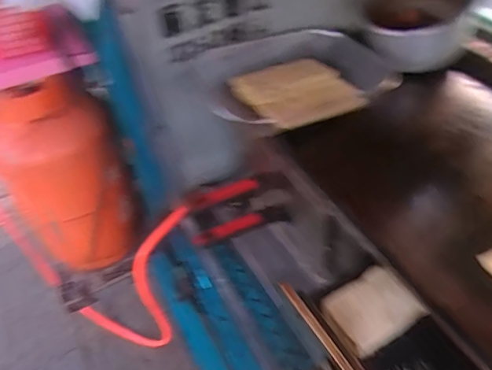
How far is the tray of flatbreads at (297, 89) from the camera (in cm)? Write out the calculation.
Edges: (207, 99), (382, 59)
Physical size ≈ 36.3 cm
Size in pixels = √((382 - 207)² + (99 - 59)²) = 180 px
Focal length ≈ 440 px
Distance = focal length × physical size / size in pixels = 440 × 36.3 / 180 = 88.7 cm
